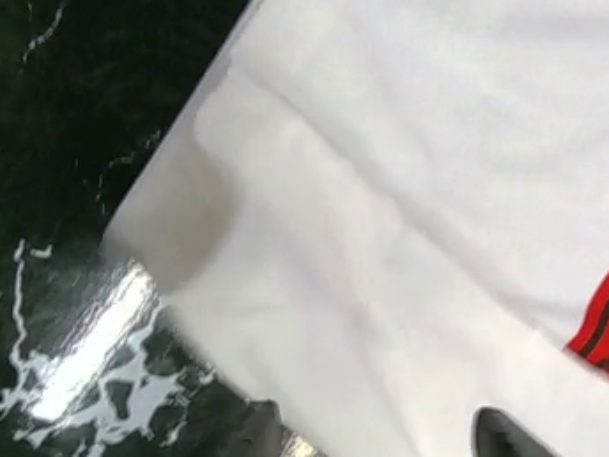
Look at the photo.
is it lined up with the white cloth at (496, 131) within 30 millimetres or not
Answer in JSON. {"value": false}
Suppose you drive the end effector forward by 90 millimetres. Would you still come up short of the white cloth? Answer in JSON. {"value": true}
